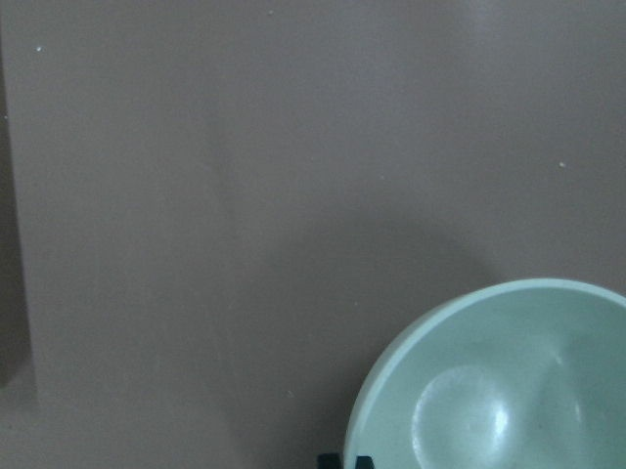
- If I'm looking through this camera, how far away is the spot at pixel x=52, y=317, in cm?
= 18.2
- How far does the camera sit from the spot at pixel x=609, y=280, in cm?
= 21.5
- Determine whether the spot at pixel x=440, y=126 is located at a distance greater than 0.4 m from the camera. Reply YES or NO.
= NO
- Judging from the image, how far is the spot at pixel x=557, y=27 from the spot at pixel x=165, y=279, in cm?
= 21.9
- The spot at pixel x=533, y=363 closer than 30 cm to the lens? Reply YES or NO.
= YES
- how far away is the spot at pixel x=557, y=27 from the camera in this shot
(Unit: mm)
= 221
